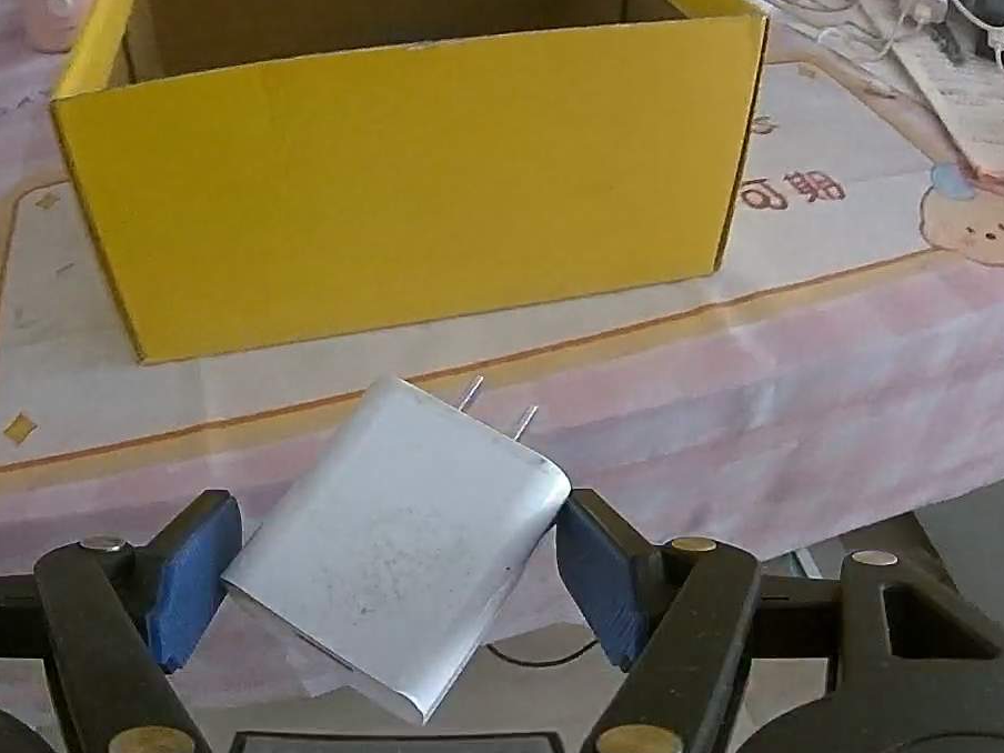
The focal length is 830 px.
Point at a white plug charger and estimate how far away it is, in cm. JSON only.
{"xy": [401, 548], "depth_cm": 12.2}
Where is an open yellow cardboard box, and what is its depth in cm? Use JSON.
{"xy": [412, 206], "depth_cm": 28.0}
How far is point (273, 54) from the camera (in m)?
0.451
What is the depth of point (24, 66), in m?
0.535
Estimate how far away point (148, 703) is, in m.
0.063
